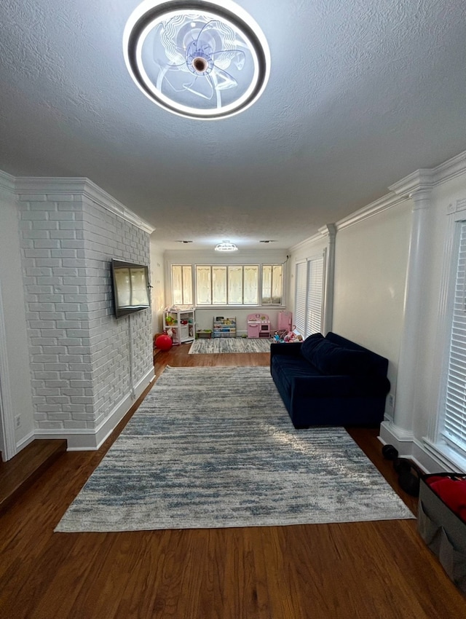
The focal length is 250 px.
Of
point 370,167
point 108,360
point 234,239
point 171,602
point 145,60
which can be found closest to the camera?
point 145,60

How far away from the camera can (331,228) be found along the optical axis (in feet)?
12.7

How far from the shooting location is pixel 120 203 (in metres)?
2.69

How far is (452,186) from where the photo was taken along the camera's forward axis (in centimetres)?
185

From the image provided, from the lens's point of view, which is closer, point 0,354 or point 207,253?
point 0,354

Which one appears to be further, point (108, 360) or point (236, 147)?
point (108, 360)

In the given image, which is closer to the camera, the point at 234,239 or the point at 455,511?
the point at 455,511

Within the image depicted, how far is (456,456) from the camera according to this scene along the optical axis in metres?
1.85

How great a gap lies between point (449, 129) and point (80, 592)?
3137 mm

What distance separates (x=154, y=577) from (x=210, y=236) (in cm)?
436

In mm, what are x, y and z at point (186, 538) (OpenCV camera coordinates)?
(-287, 1397, 1526)

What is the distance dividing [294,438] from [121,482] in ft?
5.16

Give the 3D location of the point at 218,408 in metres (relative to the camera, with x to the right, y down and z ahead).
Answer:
(-0.18, 1.21, 3.07)

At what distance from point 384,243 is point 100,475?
340 cm

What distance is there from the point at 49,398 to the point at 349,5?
3.13 metres

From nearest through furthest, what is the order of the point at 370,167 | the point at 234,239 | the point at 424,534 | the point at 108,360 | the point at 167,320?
the point at 424,534, the point at 370,167, the point at 108,360, the point at 234,239, the point at 167,320

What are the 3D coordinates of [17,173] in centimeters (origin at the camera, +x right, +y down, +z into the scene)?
(-171, -108, 199)

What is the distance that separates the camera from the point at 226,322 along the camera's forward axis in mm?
7109

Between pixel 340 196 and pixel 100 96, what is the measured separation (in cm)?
218

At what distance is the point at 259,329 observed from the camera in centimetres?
703

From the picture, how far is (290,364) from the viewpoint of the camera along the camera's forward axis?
3492 millimetres

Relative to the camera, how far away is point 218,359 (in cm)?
512

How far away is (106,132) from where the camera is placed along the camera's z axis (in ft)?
4.59
